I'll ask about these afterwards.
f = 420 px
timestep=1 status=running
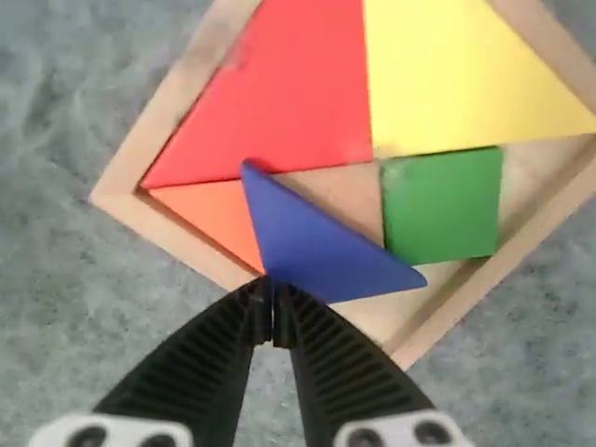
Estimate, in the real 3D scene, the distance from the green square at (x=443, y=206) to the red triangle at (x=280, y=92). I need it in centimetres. 6.1cm.
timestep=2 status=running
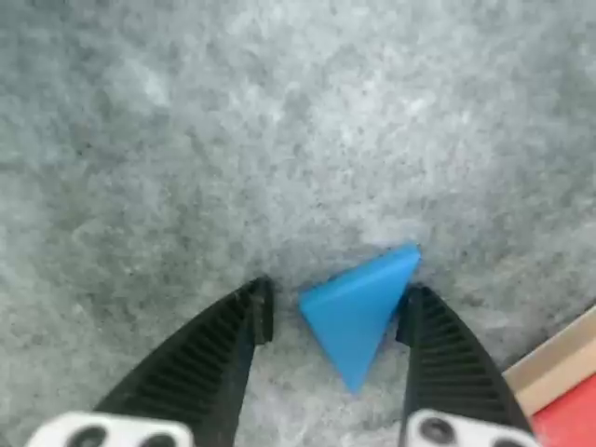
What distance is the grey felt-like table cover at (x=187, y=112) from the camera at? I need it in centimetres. 10.3cm.
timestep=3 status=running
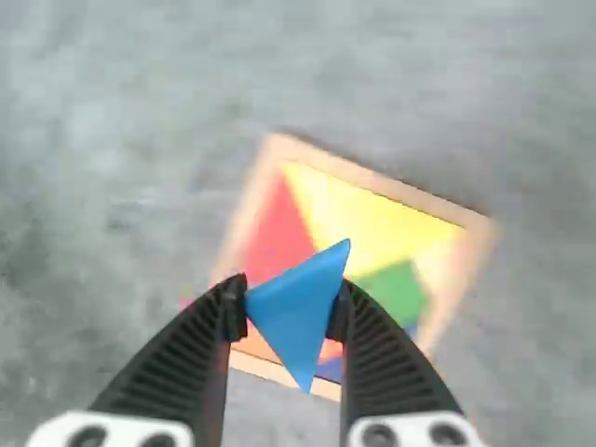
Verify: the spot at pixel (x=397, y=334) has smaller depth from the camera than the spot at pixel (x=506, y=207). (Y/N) Y.
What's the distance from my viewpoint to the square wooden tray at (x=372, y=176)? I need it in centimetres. 21.6cm.
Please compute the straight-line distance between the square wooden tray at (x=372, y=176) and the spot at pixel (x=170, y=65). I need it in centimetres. 11.5cm.
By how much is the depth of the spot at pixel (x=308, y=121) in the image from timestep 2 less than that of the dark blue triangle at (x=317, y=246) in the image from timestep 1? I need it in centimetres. 2.5cm.
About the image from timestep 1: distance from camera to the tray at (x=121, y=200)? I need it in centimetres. 12.7cm.
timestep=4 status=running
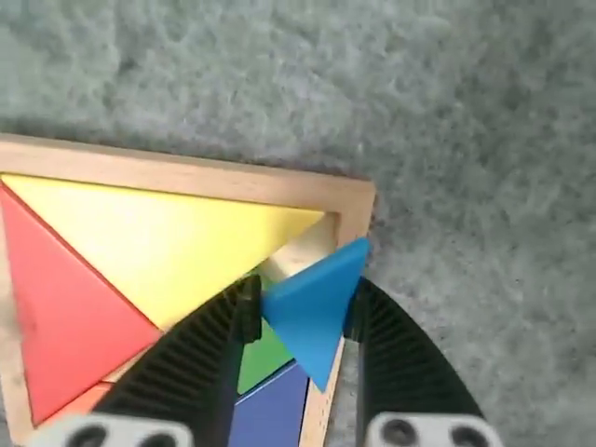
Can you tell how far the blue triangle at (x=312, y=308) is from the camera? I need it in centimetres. 11.8cm.
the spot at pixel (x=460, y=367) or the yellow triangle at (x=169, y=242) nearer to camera The yellow triangle at (x=169, y=242).
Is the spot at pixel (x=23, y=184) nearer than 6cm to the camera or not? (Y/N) N.
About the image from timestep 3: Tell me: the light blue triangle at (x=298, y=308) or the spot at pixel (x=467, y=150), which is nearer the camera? The light blue triangle at (x=298, y=308).
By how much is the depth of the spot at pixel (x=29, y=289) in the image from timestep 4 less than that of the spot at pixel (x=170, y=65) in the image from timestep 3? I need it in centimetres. 7.0cm.
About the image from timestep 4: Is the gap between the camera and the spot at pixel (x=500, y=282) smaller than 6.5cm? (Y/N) N.
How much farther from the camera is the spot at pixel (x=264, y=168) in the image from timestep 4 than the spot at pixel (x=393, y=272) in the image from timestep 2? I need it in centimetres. 2.1cm.
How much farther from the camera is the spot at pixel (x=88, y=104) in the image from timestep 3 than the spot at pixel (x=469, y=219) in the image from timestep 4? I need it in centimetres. 7.3cm.
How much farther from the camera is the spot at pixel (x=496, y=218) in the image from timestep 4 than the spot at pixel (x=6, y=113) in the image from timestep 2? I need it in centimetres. 3.4cm.
